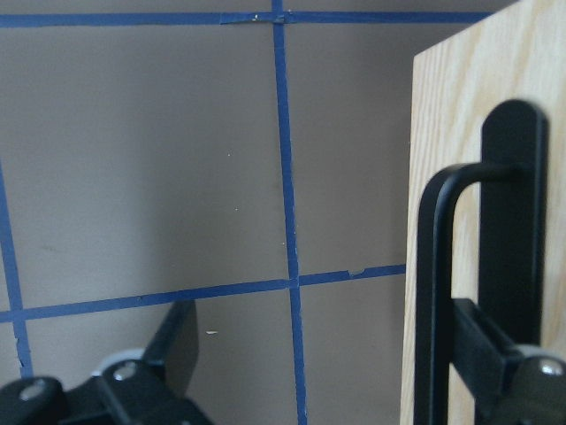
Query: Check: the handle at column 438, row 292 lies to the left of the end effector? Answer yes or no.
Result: no
